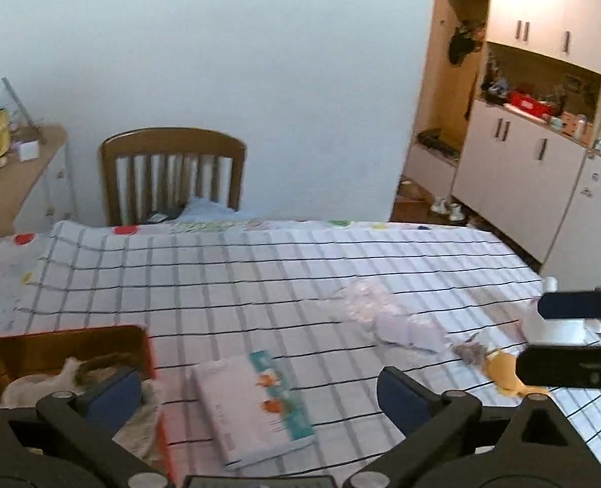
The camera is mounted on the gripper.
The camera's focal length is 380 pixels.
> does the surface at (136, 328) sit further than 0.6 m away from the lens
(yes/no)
no
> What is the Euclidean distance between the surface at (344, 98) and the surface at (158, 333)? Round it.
About 1.15 m, straight-line.
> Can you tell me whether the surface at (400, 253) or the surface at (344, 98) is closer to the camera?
The surface at (400, 253) is closer to the camera.
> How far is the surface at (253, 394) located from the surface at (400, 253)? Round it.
Just about 0.41 m.
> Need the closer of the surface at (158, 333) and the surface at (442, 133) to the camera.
The surface at (158, 333).
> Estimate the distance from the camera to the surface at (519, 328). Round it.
Its depth is about 0.53 m.
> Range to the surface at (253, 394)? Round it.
Its depth is about 0.33 m.
